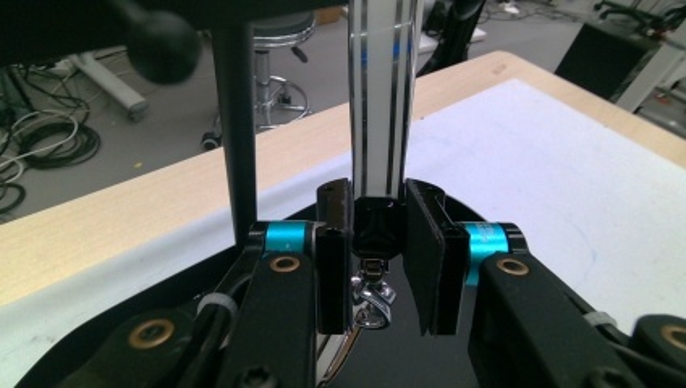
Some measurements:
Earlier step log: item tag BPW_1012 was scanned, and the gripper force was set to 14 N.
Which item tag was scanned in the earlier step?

BPW_1012

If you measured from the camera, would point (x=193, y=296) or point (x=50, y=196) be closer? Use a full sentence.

The nearer to the camera, of point (x=193, y=296) and point (x=50, y=196), is point (x=193, y=296).

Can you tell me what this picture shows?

A black robotic gripper with turquoise accents is around a clear and white striped strap-like object with a metal clasp hanging from its end, above a table in a cluttered room.

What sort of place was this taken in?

It looks like a workshop or lab, with a light wood table partly covered by a white sheet.

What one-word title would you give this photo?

Gripper

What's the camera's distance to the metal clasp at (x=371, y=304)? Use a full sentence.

By my estimate, the metal clasp at (x=371, y=304) is 9.8 centimetres from the camera.

